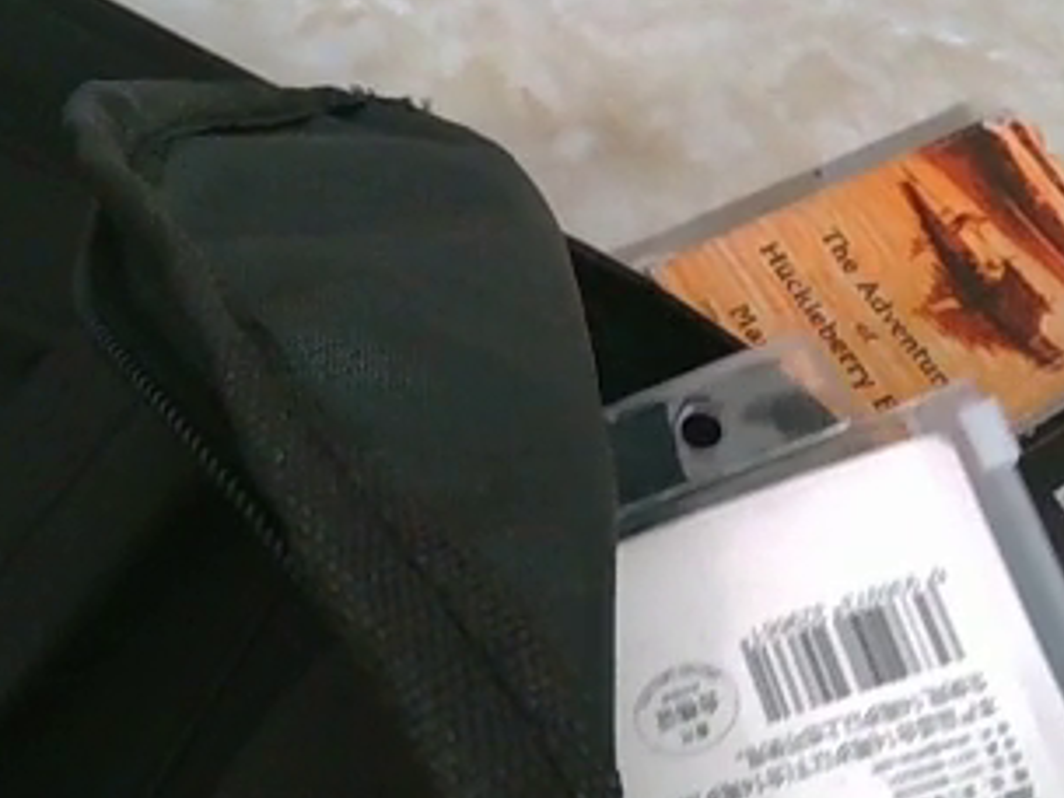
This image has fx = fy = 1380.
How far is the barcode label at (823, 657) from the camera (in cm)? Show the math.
Actual span ≈ 3.1 cm
Edge pixels: (755, 680), (948, 616)
Apparent span = √((948 - 755)² + (680 - 616)²) = 203 px
Distance = focal length × actual span / apparent span = 1380 × 3.1 / 203 = 21.1 cm
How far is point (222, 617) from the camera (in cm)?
29.7
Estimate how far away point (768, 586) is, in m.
0.216
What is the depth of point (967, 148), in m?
0.495
